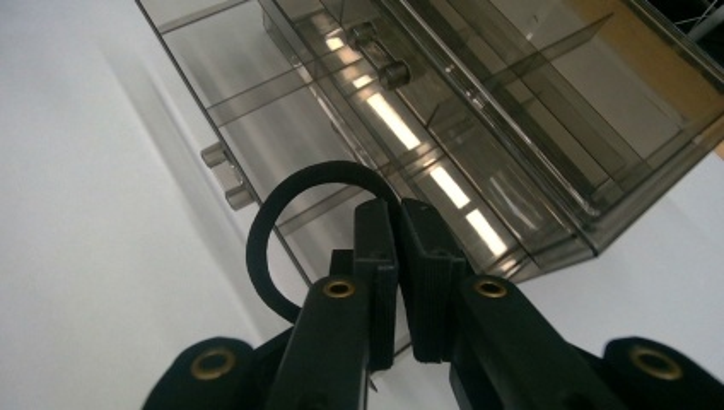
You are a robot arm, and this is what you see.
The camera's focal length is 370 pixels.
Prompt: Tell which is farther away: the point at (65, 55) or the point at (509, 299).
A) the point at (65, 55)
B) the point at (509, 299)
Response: A) the point at (65, 55)

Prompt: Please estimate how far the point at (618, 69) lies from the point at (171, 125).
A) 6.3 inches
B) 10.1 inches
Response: B) 10.1 inches

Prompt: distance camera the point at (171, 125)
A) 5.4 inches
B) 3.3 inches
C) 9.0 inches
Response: C) 9.0 inches

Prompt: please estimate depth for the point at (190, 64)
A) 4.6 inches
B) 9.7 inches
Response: B) 9.7 inches

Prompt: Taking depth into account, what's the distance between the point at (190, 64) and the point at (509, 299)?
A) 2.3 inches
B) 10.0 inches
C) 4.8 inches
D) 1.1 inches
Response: B) 10.0 inches

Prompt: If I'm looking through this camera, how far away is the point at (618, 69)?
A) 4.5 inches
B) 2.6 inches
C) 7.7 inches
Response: C) 7.7 inches

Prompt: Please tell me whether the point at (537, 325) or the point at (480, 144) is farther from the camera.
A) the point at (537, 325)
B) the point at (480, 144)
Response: B) the point at (480, 144)

